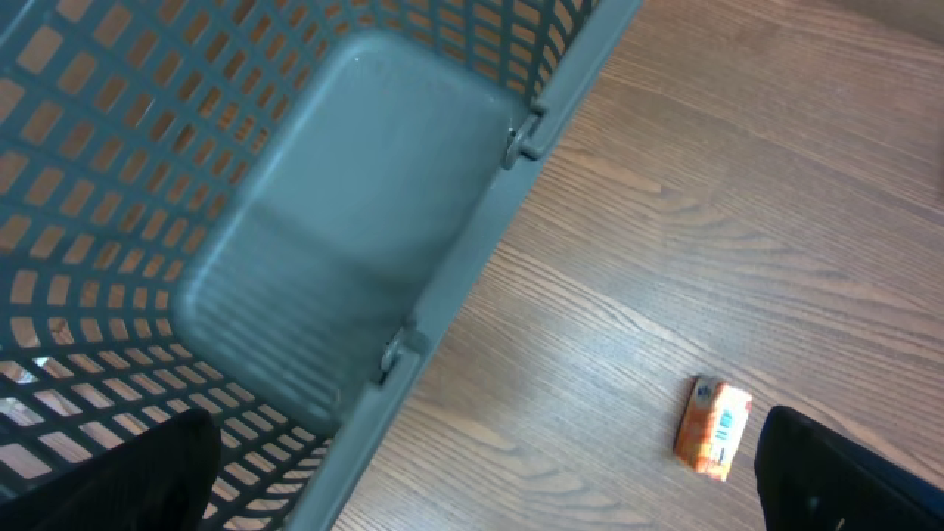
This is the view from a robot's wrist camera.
tool tip to the basket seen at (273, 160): 44.7 centimetres
